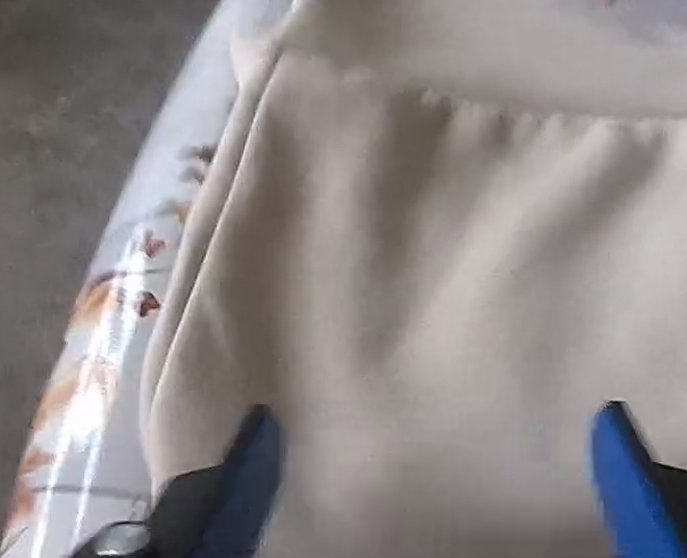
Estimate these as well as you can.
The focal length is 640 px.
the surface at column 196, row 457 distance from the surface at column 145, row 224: 10.3 centimeters.
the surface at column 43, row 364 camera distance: 71.5 centimeters.
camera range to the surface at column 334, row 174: 18.5 centimeters.
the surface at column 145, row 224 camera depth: 21.5 centimeters.
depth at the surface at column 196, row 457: 13.9 centimeters.
